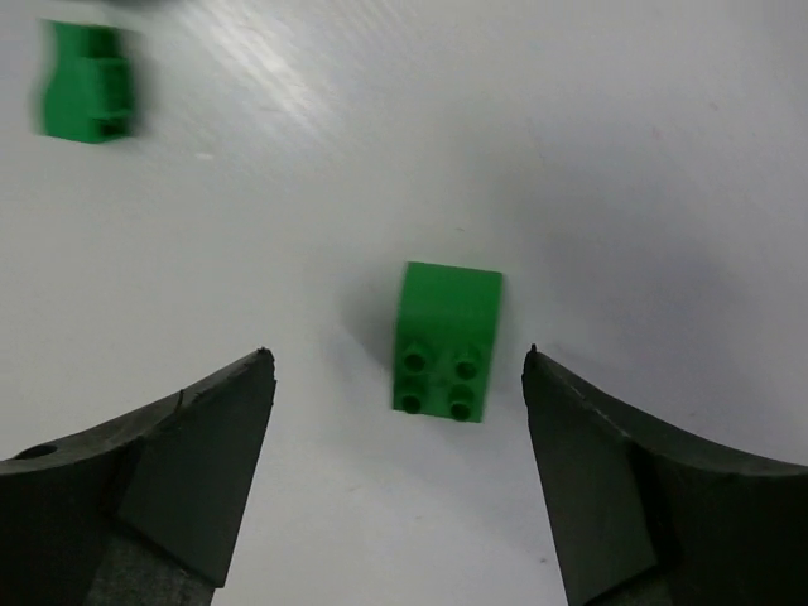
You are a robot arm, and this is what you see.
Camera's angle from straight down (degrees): 29
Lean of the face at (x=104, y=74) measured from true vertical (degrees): 5
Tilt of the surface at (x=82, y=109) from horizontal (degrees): 2
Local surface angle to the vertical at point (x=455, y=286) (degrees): 30
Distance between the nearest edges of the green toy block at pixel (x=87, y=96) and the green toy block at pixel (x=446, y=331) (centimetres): 9.7
